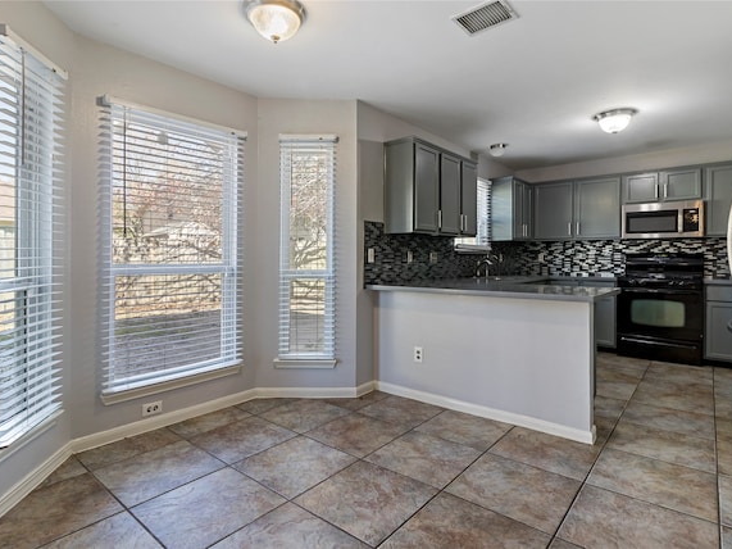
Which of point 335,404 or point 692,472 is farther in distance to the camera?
point 335,404

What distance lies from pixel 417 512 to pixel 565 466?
0.95 metres

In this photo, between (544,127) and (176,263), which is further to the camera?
(544,127)

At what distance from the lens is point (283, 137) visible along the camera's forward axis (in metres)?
3.17

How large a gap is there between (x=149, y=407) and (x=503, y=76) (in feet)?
10.7

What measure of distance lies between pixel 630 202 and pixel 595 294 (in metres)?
3.07

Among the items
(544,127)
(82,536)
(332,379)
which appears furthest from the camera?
(544,127)

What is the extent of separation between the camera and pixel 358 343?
3.31m

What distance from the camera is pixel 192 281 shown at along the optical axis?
9.23ft

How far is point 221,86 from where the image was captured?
2.96 meters

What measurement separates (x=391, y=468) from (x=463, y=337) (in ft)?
3.85

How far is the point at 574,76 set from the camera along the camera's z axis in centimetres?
286

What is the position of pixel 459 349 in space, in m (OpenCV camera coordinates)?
(0.70, 0.56, 3.04)

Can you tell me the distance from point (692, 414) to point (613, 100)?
8.04 feet

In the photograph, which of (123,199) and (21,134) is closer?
(21,134)

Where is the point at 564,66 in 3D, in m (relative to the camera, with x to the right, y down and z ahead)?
(1.31, -1.37, 2.70)

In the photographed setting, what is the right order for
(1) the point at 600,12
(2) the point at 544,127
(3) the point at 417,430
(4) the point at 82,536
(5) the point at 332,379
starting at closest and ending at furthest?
1. (4) the point at 82,536
2. (1) the point at 600,12
3. (3) the point at 417,430
4. (5) the point at 332,379
5. (2) the point at 544,127

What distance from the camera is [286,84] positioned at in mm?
2945

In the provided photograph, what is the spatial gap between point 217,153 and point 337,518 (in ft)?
8.06

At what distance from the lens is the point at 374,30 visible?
7.44 ft

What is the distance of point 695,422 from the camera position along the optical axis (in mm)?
2821

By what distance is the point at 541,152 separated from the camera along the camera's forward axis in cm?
488

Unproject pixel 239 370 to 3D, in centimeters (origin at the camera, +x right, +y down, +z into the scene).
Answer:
(-98, 73, 311)
